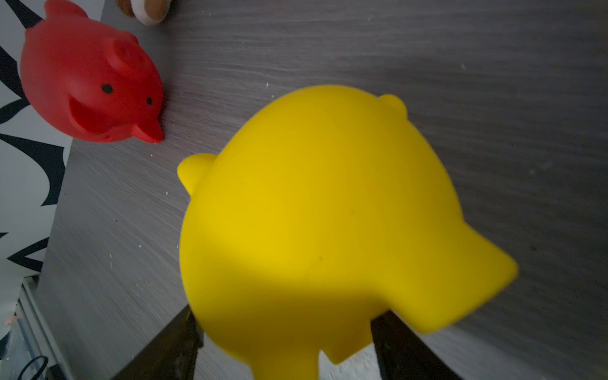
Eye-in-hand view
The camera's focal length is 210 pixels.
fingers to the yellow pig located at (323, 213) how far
5.6 centimeters

